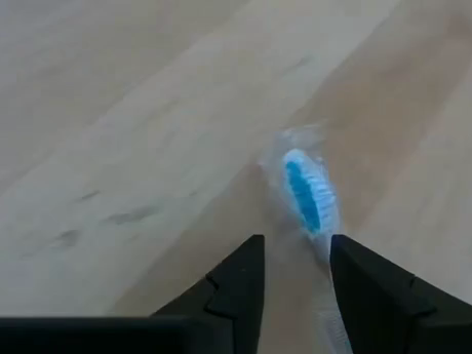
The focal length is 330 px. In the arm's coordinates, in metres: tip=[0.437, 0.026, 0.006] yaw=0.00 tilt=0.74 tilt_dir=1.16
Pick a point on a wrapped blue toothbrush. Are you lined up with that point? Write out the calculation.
Wrapped blue toothbrush: pixel (305, 195)
Where the gripper would land if lowered straight down: (286, 249)
Error right in the image: about 0.005 m
Error up in the image: about 0.018 m
Image right, in the arm's axes = (cos(yaw), sin(yaw)) = (cos(0.00), sin(0.00)) = (1.000, 0.000)
Image up, in the arm's axes = (-sin(yaw), cos(yaw)) = (0.000, 1.000)
Move = error right * image right + error up * image up = 0.005 * (1.000, 0.000) + 0.018 * (0.000, 1.000) = (0.005, 0.018) m
New position = tip + move = (0.437, 0.026) + (0.005, 0.018) = (0.442, 0.044) m
Length of the move = sqrt(0.005^2 + 0.018^2) = 0.019 m
Lined up (within 0.02 m)? 0.019 < 0.02, so yes
